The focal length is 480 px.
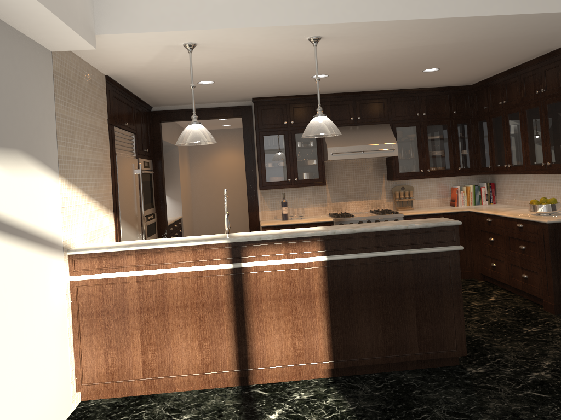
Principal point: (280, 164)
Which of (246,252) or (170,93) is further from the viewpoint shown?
(170,93)

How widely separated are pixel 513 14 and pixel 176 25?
2.47 meters

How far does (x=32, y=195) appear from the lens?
9.60 ft

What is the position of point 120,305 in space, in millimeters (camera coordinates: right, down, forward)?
(-1138, 1003, 3434)

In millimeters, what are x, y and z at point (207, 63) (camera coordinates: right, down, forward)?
(-664, -928, 4425)

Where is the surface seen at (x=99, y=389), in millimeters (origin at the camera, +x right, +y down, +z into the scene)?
(-1269, 1582, 3400)

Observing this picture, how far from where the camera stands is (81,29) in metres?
3.10

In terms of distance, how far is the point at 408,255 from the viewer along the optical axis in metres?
3.56

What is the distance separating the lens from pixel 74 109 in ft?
12.2

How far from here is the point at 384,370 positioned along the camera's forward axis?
361cm

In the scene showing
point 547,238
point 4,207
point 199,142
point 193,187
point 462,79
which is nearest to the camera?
point 4,207

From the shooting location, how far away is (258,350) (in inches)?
137

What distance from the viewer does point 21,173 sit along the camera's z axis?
2800 millimetres

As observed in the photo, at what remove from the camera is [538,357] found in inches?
145

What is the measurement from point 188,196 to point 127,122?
451 cm

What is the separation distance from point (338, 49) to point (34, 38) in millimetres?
2400

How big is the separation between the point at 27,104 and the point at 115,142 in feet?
6.52

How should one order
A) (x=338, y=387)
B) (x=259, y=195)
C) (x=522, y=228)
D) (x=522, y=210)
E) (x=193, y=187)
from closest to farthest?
(x=338, y=387)
(x=522, y=228)
(x=522, y=210)
(x=259, y=195)
(x=193, y=187)

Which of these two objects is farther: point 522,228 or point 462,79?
point 462,79

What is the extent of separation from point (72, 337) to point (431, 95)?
17.4 feet

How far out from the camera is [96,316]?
3.42m

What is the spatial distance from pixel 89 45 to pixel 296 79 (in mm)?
2632

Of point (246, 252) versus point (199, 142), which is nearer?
point (246, 252)
